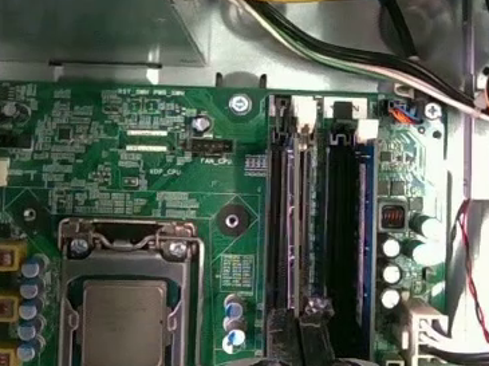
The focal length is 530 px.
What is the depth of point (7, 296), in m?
0.187
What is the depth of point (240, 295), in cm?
19.6
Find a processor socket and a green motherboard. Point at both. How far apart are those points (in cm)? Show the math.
Processor socket: at (125, 306), depth: about 19.0 cm
Green motherboard: at (144, 156), depth: about 19.8 cm
Gap across the image: about 5.4 cm
Depth gap = 19.8 - 19.0 = 0.8 cm
Total distance = sqrt(gap across the image^2 + depth gap^2) = sqrt(5.4^2 + 0.8^2) = 5.5 cm
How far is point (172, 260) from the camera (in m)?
0.193
